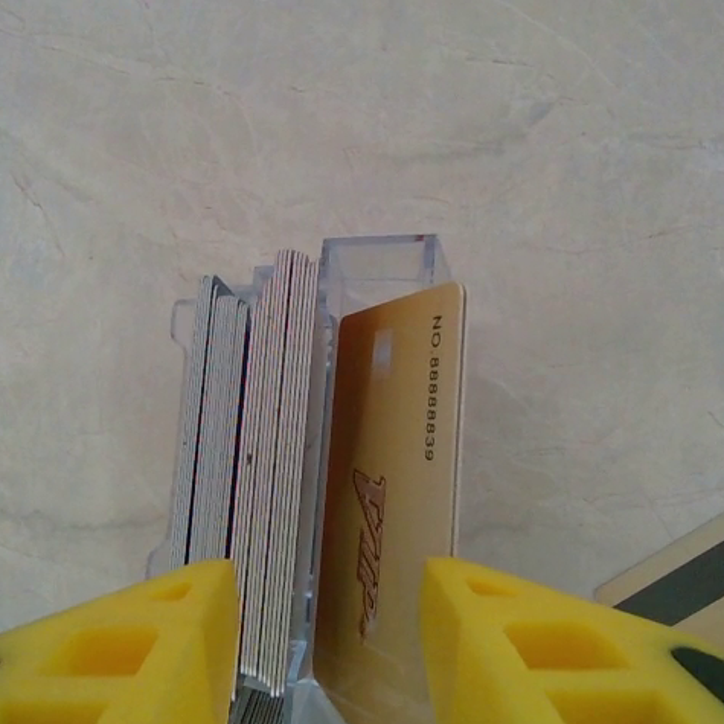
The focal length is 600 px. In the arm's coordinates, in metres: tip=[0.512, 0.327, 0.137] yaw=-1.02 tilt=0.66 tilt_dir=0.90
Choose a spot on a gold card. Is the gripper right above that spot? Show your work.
Gold card: at (389, 514)
Where the gripper would land: (361, 563)
Offset right in the picture ≈ 0.006 m
Offset up in the picture ≈ 0.010 m
Picture right, in the arm's axes = (cos(yaw), sin(yaw)) = (cos(-1.02), sin(-1.02)) = (0.523, -0.852)
Picture up, in the arm's axes = (-sin(yaw), cos(yaw)) = (0.852, 0.523)
Move = offset right × picture right + offset up × picture up = 0.006 × (0.523, -0.852) + 0.010 × (0.852, 0.523) = (0.012, 0.000) m
New position = tip + move = (0.512, 0.327) + (0.012, 0.000) = (0.524, 0.327) m
Length of the move = √(0.012² + 0.000²) = 0.012 m
Lined up (within 0.02 m)? 0.012 < 0.02, so yes
